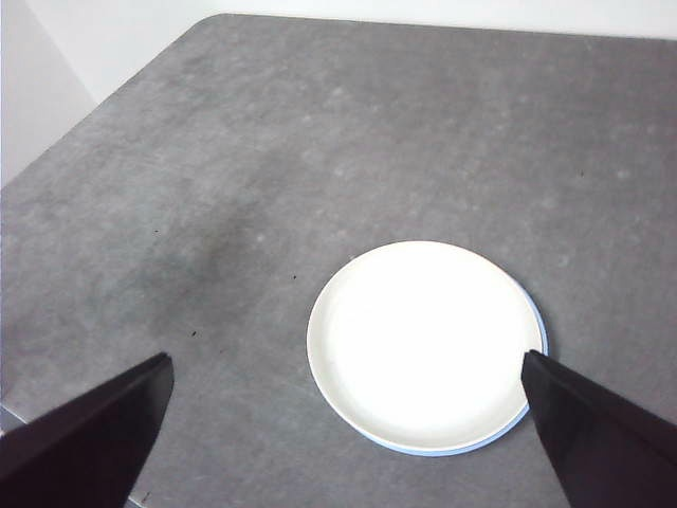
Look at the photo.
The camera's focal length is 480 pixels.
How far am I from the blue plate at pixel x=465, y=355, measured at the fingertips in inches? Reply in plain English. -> Approximately 13.1 in.
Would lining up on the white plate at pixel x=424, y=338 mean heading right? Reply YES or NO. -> YES
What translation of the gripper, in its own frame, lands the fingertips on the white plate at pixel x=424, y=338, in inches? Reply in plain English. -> Move 2.9 in to the right, 6.6 in down and 11.3 in forward.
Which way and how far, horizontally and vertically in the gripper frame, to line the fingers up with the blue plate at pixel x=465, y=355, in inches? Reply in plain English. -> To line the gripper up with the blue plate at pixel x=465, y=355 in its own frame, it should move 4.2 in to the right and 6.7 in down.
